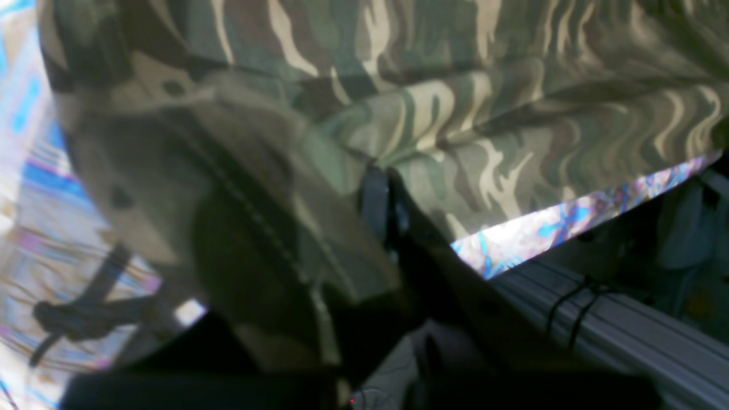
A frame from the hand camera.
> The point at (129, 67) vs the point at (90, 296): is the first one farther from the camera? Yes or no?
No.
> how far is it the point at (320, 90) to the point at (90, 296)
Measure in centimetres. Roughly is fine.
Best guess: 13 centimeters.
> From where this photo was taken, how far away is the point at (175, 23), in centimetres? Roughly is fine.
11 centimeters from the camera.
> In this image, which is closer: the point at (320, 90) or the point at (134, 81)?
Closer: the point at (134, 81)
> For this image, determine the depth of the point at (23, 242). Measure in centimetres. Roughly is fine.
That's 12 centimeters.
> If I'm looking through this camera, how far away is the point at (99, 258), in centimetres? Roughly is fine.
The depth is 13 centimeters.
